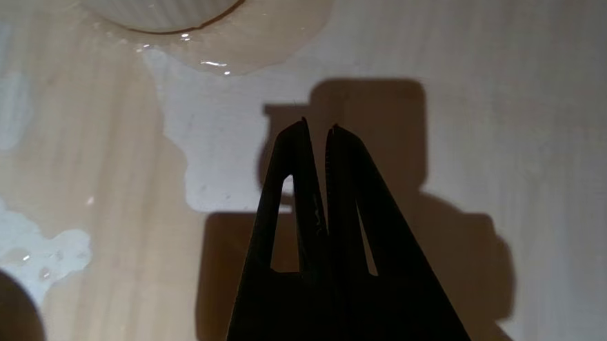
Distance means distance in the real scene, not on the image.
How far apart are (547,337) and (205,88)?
172 millimetres

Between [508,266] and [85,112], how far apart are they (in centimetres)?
18.7

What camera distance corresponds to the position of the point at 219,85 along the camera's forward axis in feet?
0.626

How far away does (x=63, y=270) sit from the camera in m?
0.176

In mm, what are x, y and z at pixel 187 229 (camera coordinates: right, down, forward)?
(-47, 24, 181)

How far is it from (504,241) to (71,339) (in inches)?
7.01

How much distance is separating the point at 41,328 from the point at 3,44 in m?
0.122

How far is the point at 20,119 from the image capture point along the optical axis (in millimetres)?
184

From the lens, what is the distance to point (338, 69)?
0.195m

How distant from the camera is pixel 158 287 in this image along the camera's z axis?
0.178 metres

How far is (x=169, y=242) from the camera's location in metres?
0.180

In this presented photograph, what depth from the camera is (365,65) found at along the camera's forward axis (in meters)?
0.196

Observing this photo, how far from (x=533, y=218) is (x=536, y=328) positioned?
4.3cm

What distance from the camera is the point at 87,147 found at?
0.603 ft

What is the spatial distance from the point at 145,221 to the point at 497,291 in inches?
5.72

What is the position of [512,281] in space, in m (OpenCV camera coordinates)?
(0.084, 0.045, 0.184)

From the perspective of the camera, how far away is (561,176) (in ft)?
0.630

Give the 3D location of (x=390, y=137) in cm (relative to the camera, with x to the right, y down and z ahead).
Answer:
(3.7, -1.4, 19.2)
